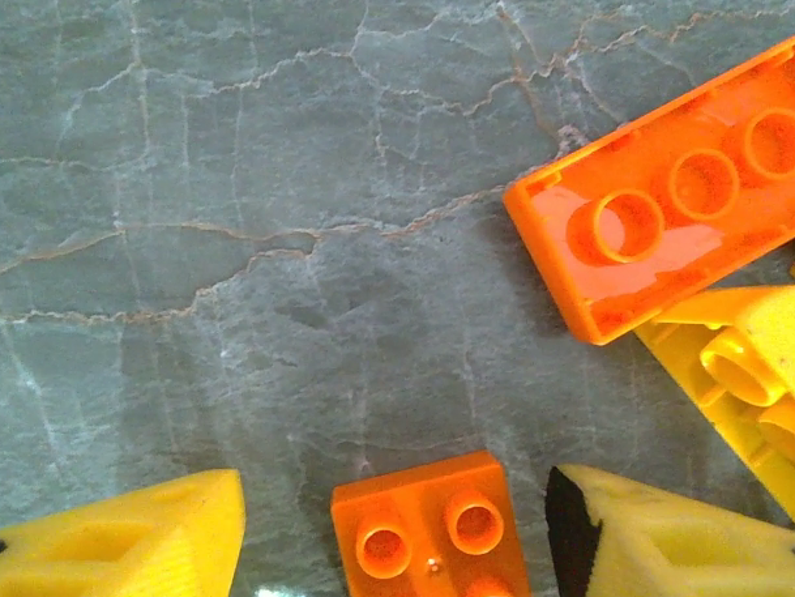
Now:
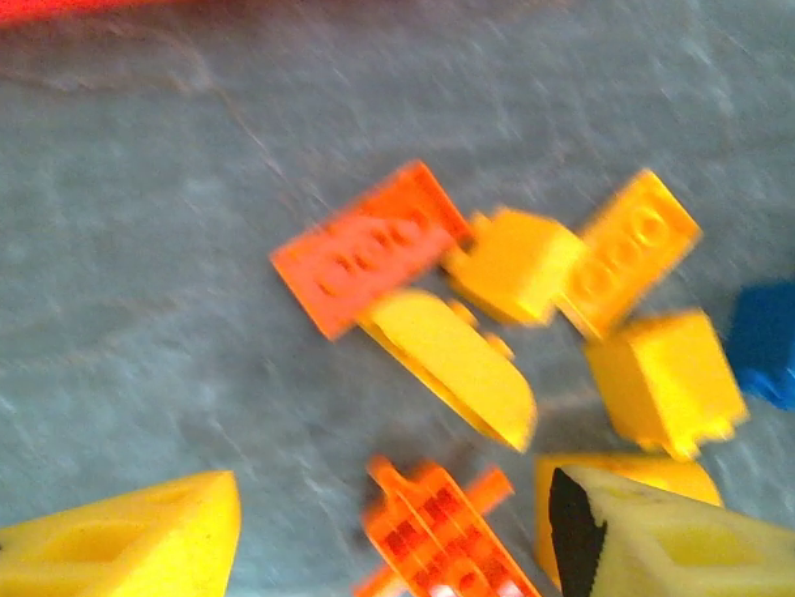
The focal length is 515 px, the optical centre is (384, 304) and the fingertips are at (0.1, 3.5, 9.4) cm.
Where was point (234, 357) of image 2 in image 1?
[406, 351]
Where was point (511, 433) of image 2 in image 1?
out of view
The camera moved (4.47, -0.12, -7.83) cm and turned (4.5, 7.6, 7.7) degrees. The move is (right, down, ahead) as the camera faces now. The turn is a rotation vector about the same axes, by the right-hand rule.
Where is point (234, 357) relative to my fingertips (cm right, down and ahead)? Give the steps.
Match in image 1: (406, 351)
Lens distortion: small
Corrected for the turn = (406, 351) rotated by (-4.5, -7.6, -7.7) degrees = (347, 393)
Shift in x = 347 - 234 = 113 px
Pixels from centre = 347 - 384 = -37 px
Depth = (focal length · move right - pixels from centre · move ahead) / shift = (515 · 4.47 - (-37) · (-7.83)) / 113 = (2302.05 - 289.71) / 113 = 2012.34 / 113 = 17.8 cm
Right of the camera = (x - centre x) · depth / focal length = (234 - 384) · 17.8 / 515 = -5.2 cm
Down from the camera = (y - centre y) · depth / focal length = (357 - 304) · 17.8 / 515 = 1.8 cm
Offset = (right, down, depth) - fingertips = (-5.2, 1.8, 17.8) - (0.1, 3.5, 9.4) = (-5.3, -1.7, 8.4) cm
Between the fingers? no
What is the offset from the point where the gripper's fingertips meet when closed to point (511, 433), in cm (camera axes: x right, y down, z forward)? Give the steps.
Match in image 1: out of view, so can't triangulate
Depth by eye ≈ 15.9 cm
Right of the camera = (x - centre x) · depth / focal length = (511 - 384) · 15.9 / 515 = 3.9 cm
Down from the camera = (y - centre y) · depth / focal length = (433 - 304) · 15.9 / 515 = 4.0 cm
Offset = (right, down, depth) - fingertips = (3.9, 4.0, 15.9) - (0.1, 3.5, 9.4) = (3.8, 0.5, 6.5) cm
Between the fingers? no
